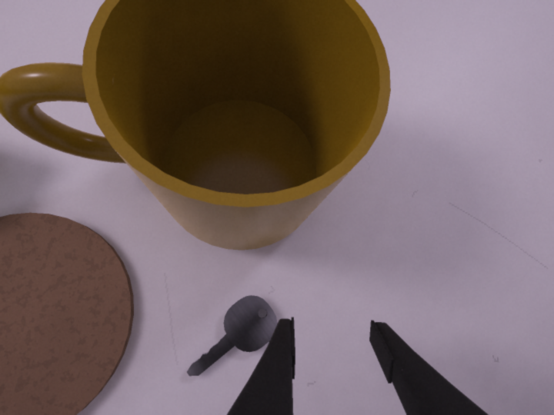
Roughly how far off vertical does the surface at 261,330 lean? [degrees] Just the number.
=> 90
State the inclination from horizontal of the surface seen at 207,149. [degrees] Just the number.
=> 0
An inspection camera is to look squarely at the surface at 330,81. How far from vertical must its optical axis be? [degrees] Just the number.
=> 90
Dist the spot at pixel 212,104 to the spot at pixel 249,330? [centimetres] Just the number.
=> 10.7
